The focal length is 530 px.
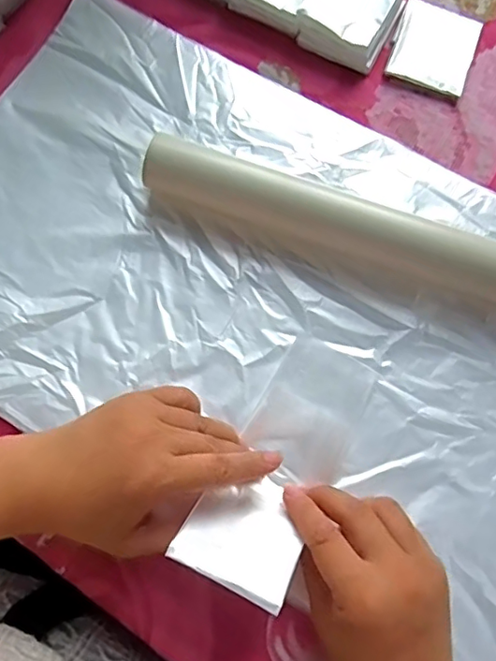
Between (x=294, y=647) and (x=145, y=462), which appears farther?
(x=294, y=647)

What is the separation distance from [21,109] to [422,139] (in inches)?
12.18

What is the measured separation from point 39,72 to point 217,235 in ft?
0.640

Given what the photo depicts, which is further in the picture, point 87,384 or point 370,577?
point 87,384

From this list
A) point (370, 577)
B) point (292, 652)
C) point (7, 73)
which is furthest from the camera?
point (7, 73)

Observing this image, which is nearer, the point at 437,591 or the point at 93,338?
the point at 437,591

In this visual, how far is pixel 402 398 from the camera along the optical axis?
353 millimetres

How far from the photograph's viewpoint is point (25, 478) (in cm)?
28.3

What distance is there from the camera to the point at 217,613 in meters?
0.323

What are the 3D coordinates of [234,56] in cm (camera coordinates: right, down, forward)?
(-1.1, -22.0, 41.5)

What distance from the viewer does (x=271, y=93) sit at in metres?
0.408

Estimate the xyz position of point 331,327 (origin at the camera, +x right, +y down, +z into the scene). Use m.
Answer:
(0.057, -0.003, 0.364)

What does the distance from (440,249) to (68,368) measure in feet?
0.869

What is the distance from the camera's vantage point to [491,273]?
0.363 metres

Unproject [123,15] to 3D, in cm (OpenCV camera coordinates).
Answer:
(-10.1, -25.4, 41.6)

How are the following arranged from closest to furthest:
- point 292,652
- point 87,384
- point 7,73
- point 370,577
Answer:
point 370,577 → point 292,652 → point 87,384 → point 7,73

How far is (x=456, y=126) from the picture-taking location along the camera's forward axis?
1.334 ft

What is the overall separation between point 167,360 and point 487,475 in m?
0.218

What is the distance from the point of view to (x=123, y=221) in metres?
0.380

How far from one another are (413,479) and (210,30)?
0.375 metres

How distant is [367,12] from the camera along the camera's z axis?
39.8 cm

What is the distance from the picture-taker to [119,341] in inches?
14.21

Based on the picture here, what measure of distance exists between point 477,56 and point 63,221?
0.355 meters
